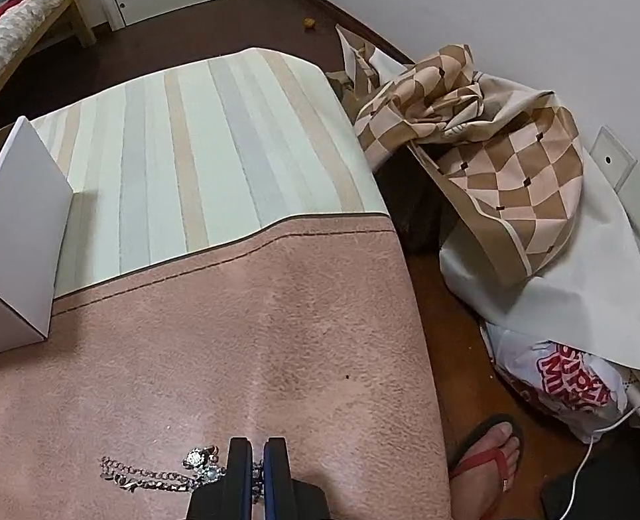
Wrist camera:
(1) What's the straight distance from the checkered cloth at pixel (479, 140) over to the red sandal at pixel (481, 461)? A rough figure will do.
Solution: They're about 48 centimeters apart.
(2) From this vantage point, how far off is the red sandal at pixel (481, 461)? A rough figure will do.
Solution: The depth is 48 centimeters.
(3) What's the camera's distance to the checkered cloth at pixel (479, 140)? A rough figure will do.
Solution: Looks like 61 centimeters.
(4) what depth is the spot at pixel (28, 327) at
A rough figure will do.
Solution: Depth: 16 centimeters.
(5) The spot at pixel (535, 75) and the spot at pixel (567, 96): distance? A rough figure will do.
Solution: Roughly 9 centimeters.
